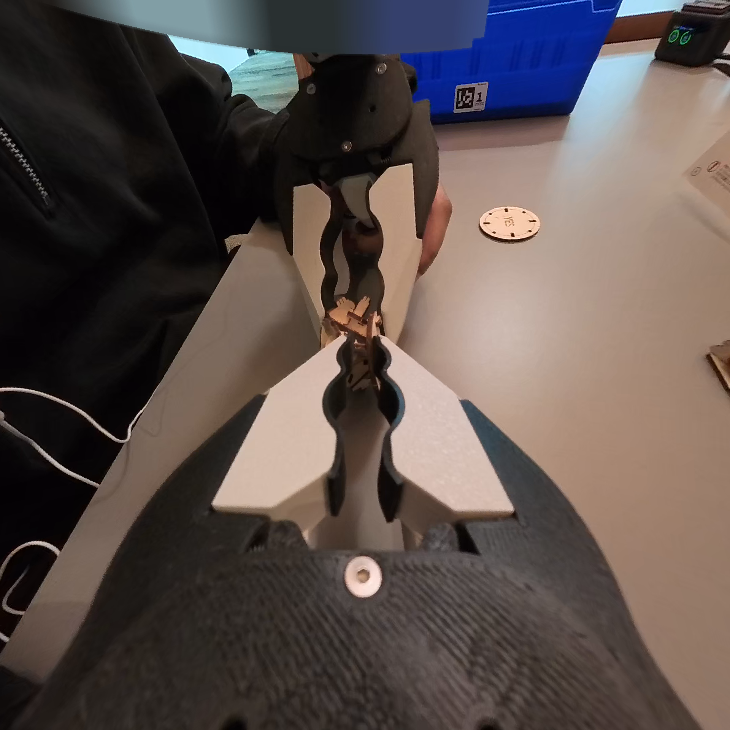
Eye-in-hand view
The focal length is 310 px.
Is the blue bin @ (513, 59) nearer to the camera than point (57, 34), or the other way round? -> point (57, 34)
The round wooden disc @ (509, 223) — depth, in cm? -> 28.7
Which object has the greater depth, point (284, 284) or point (229, 203)? -> point (229, 203)
Farther one, point (438, 521) or the black jacket @ (118, 197)? -> black jacket @ (118, 197)
What's the 3D distance the round wooden disc @ (509, 223) to the blue bin @ (513, 59), in cm? -> 24.5
